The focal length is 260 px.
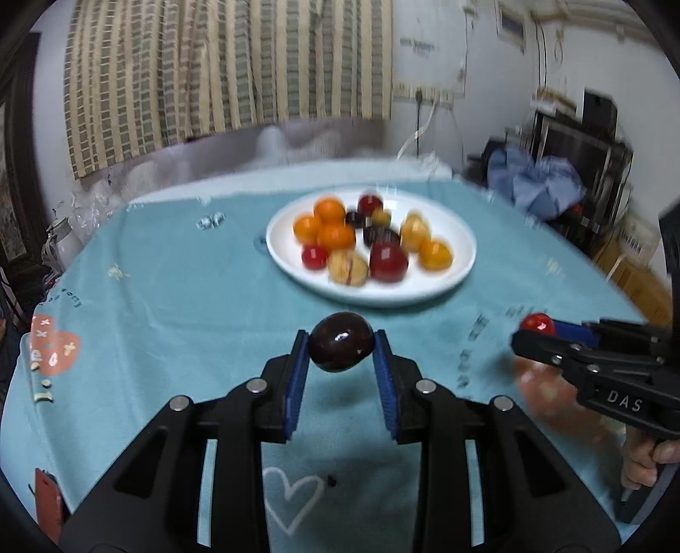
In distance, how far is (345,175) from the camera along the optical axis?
1.828 ft

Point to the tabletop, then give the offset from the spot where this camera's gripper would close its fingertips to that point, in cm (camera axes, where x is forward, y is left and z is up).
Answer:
(171, 297), offset (12.3, 19.3, 0.3)

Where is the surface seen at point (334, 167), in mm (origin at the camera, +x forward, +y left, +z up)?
(606, 14, 250)

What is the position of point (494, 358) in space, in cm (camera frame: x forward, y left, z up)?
(19.3, -13.6, -7.8)

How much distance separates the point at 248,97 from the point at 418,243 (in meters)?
0.85

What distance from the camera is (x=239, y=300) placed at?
10.09 inches

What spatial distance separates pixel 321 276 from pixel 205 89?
854 millimetres

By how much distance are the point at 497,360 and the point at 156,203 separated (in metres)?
0.69

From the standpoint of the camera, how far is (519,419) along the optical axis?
0.177 feet

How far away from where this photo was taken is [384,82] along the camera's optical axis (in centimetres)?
81.2

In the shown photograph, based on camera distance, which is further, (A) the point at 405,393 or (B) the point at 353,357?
(B) the point at 353,357

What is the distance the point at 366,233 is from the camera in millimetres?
317

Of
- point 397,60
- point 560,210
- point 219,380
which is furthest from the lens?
point 397,60

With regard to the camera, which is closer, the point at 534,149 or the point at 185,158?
the point at 185,158

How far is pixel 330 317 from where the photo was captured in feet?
0.40

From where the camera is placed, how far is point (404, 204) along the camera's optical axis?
1.296 feet

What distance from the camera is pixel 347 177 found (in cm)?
54.8

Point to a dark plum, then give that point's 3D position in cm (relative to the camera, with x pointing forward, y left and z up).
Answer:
(341,347), at (10.9, -0.1, -3.3)

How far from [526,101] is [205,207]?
1757mm
